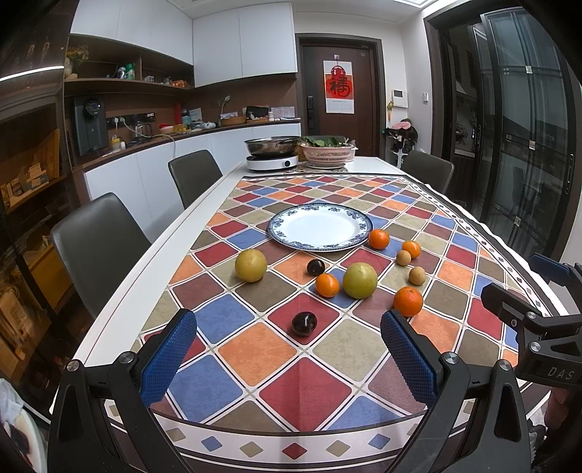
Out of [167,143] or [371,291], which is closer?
[371,291]

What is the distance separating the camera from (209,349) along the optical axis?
23.2cm

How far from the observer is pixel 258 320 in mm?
270

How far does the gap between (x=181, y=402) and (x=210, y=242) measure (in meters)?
0.33

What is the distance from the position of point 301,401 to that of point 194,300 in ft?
0.69

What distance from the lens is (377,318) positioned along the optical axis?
25.6 cm

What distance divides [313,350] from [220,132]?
86.01 inches

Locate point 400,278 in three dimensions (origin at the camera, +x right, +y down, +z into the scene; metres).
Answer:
(0.174, 0.048, 0.315)

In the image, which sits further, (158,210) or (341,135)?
(341,135)

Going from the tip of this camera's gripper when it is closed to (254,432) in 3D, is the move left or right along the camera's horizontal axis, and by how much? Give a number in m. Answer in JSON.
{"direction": "left", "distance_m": 0.030}

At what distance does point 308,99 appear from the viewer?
83.15 inches

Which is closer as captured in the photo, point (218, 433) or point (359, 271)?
point (218, 433)

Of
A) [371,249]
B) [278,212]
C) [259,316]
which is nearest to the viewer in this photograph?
[259,316]

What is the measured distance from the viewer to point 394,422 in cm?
14.2

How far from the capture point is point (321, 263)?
33.0 cm

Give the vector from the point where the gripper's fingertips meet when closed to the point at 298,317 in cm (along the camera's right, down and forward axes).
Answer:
(1.1, 4.4, 11.3)

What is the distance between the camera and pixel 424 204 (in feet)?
1.89

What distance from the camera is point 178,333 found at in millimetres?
88

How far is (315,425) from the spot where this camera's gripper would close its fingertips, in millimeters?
130

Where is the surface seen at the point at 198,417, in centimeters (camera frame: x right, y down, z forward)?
(-8.7, 16.6, 15.7)

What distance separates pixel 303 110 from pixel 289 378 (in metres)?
2.44

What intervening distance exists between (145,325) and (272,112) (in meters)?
2.31

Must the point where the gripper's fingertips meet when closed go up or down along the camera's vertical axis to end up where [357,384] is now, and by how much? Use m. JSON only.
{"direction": "down", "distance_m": 0.102}

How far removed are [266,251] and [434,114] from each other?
2.10m

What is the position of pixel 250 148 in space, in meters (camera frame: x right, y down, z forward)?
(-0.173, -0.453, 0.948)

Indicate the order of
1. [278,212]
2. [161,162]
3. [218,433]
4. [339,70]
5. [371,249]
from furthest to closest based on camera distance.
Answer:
[339,70] → [161,162] → [278,212] → [371,249] → [218,433]

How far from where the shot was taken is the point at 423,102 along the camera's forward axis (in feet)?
5.12
